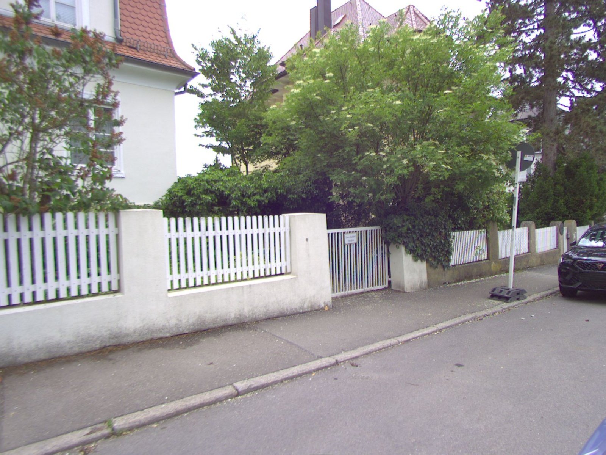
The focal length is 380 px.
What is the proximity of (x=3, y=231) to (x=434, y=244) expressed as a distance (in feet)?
25.0

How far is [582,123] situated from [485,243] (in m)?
8.88

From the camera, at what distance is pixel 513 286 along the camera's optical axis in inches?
301

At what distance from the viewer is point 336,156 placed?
823 cm

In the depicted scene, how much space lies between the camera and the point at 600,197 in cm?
1572

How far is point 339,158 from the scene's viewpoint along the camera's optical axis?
9.02m

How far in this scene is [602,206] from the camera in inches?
647

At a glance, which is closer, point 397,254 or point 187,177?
point 397,254

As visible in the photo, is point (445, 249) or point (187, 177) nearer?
point (445, 249)

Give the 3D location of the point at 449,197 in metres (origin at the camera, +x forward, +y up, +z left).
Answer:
(9.55, 0.75, -3.80)

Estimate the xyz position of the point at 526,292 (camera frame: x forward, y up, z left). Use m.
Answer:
(7.63, -1.31, -4.66)

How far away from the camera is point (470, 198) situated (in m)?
9.46

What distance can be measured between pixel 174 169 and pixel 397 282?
7013 millimetres

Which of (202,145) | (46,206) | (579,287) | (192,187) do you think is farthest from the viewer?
(202,145)

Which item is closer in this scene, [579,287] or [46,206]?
[46,206]

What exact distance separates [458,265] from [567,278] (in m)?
2.33

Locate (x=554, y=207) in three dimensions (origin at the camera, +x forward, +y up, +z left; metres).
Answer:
(16.11, 0.84, -11.17)

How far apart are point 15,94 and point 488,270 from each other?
10512 mm

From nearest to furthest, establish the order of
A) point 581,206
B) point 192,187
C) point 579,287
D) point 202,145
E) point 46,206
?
point 46,206, point 579,287, point 192,187, point 202,145, point 581,206

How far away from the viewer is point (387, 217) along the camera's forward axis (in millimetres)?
8206

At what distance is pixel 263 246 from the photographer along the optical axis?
6.08 meters

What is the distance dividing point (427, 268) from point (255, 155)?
6.51 meters

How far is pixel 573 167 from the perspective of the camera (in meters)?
16.7
